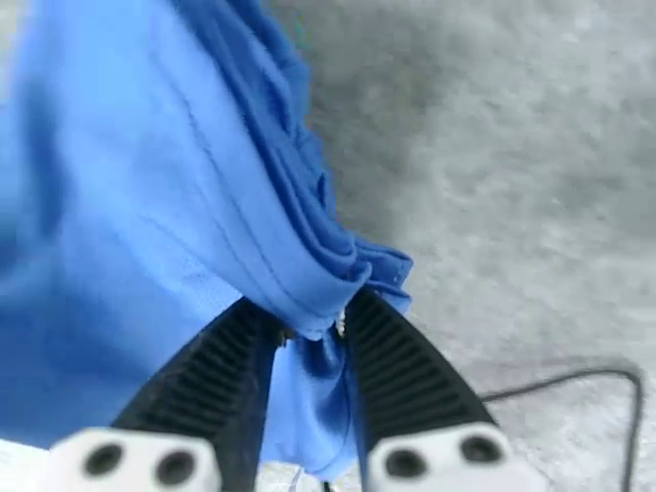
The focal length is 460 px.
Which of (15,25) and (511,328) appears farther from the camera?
(511,328)

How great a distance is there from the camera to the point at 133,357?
0.182m

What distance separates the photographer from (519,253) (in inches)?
7.04

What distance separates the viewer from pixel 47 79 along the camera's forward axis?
0.153m

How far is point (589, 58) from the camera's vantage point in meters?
0.141

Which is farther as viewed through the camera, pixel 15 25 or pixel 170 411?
pixel 15 25

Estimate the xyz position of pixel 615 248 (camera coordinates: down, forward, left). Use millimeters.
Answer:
(3, 174, -109)

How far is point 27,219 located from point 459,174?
15.9 cm

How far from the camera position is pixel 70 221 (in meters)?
0.173

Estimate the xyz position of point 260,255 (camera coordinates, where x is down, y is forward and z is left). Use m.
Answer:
(0.004, 0.121, 0.016)

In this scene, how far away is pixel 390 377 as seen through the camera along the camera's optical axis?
3.75 inches

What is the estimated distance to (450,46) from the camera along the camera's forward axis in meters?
0.142

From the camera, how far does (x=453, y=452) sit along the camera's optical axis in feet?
0.246

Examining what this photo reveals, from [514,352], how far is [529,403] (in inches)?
1.35

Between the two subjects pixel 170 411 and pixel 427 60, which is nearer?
pixel 170 411

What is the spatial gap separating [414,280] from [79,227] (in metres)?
0.130

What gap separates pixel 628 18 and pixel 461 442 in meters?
0.132

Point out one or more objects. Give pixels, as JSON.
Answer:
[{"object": "thin black cable", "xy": [567, 377]}]
